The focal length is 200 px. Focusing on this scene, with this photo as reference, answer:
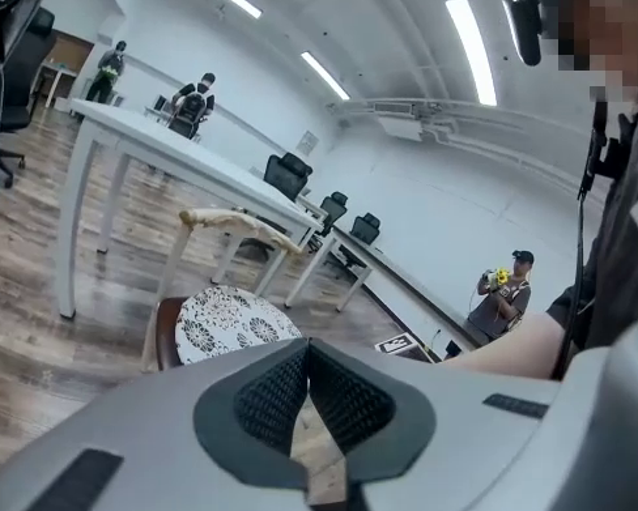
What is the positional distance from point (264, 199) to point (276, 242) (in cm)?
14.7

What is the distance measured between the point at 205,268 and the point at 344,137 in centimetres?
501.4

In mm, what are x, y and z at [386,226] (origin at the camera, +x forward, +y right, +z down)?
(3414, 1198, -501)

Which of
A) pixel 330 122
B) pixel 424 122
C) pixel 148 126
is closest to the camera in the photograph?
pixel 148 126

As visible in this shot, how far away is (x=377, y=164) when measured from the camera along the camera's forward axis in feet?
12.76

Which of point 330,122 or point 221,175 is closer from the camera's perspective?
point 221,175

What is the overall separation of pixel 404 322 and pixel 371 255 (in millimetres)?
2075

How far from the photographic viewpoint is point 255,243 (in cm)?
199.1

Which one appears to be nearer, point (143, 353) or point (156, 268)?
point (143, 353)

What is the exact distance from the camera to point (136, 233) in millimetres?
1083

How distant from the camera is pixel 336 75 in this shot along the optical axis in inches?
118.51

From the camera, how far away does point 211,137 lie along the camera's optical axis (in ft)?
11.75

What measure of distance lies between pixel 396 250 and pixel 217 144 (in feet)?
14.22

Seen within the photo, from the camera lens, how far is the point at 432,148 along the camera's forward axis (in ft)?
10.27

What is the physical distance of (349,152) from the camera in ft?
14.87

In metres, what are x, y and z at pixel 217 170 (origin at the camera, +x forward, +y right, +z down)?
(0.489, -0.286, -0.239)

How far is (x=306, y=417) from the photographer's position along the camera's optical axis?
835 millimetres

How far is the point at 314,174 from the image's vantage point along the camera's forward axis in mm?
5203

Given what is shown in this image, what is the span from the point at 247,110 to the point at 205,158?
4.36 meters

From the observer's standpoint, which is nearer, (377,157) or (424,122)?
(424,122)

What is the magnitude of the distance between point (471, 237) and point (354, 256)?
1753mm

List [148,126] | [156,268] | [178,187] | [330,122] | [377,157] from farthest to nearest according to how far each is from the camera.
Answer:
[330,122], [377,157], [178,187], [156,268], [148,126]

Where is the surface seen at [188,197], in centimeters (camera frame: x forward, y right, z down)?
(216.1, -165.5, -71.9)
